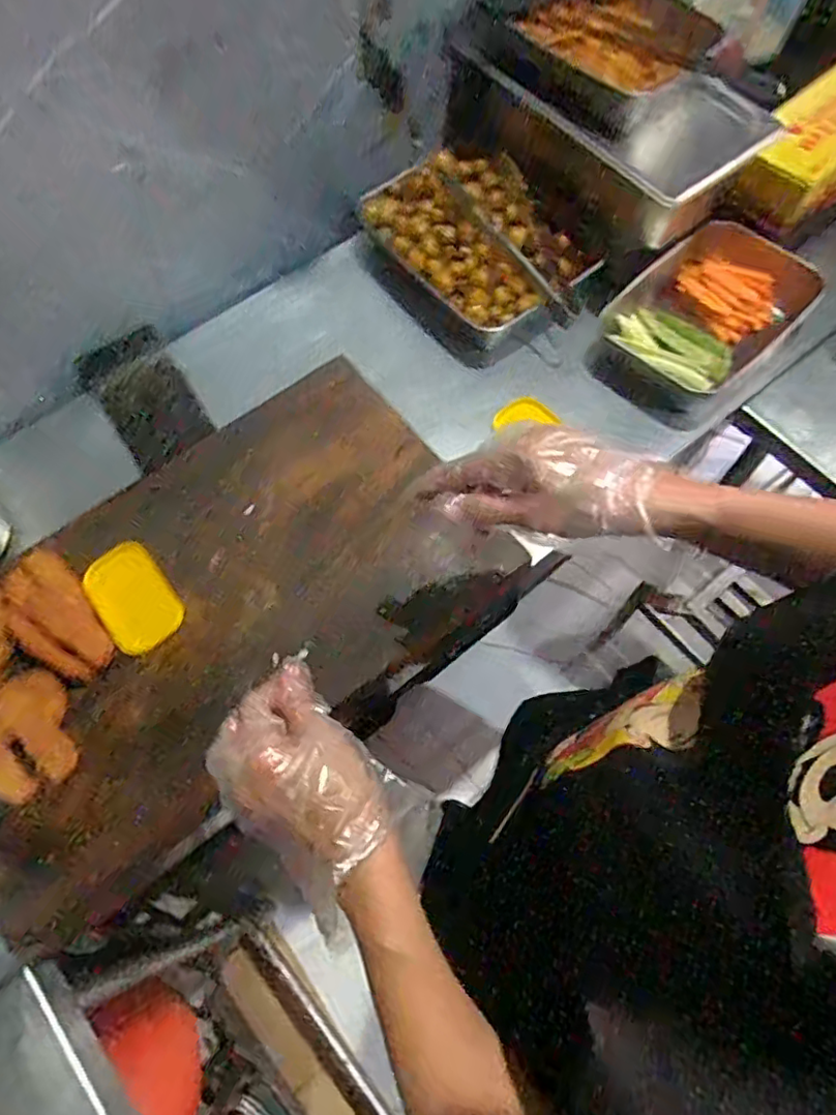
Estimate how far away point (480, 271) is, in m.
0.667
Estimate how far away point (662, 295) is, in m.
0.638
